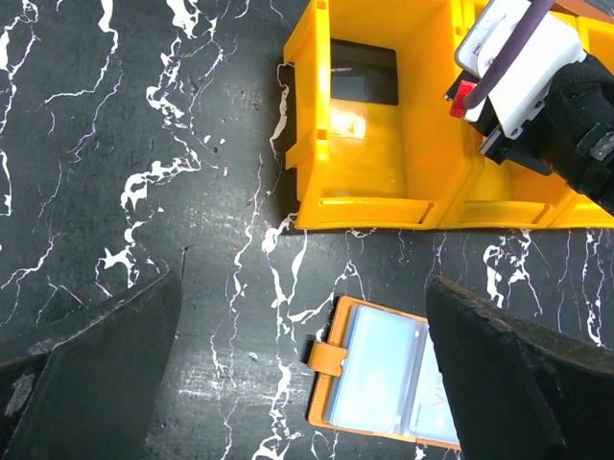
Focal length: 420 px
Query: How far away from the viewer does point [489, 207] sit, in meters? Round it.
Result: about 0.34 meters
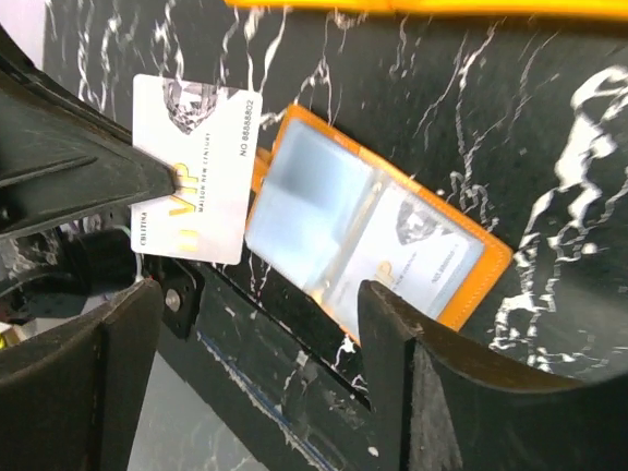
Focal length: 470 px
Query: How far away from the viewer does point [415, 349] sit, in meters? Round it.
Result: about 0.09 meters
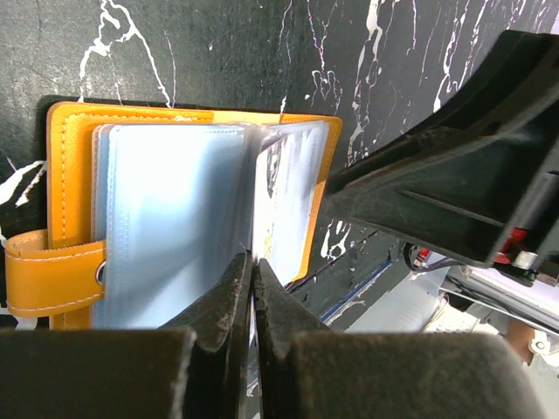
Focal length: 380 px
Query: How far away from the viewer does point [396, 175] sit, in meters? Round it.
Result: about 0.18 meters
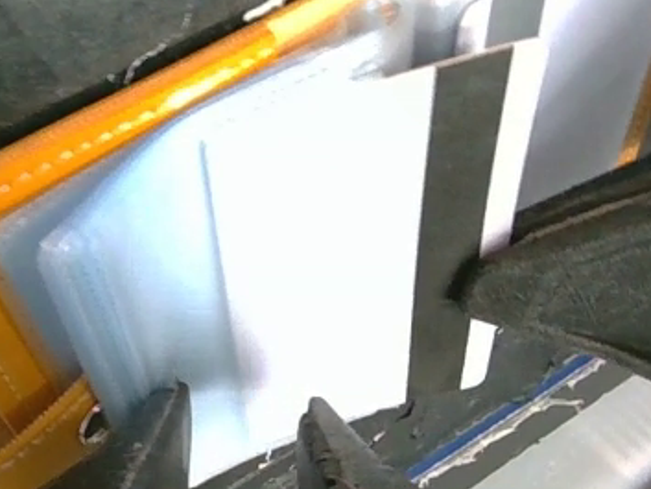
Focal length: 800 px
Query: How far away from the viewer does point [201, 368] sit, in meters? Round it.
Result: about 0.14 meters
